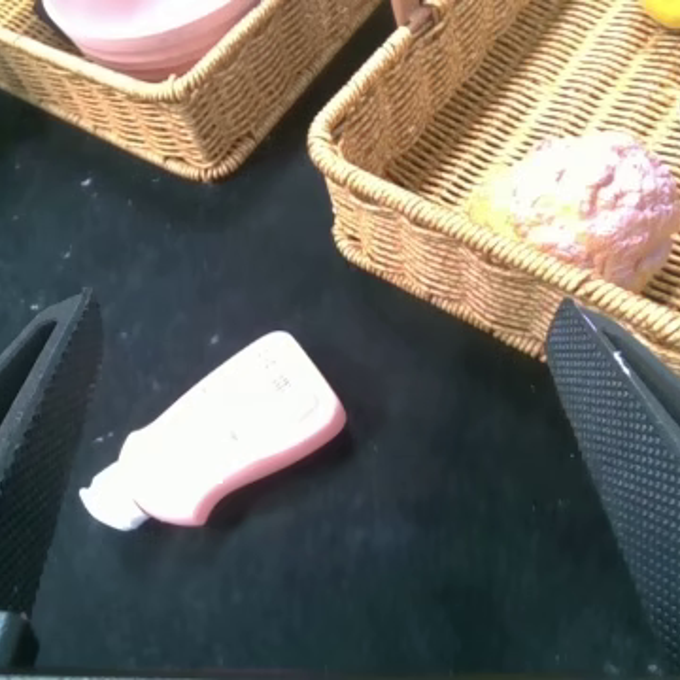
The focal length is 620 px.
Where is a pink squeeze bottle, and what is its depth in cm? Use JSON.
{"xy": [259, 414], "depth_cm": 25.5}
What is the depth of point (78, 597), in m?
0.264
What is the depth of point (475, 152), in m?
0.316
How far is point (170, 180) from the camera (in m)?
0.373
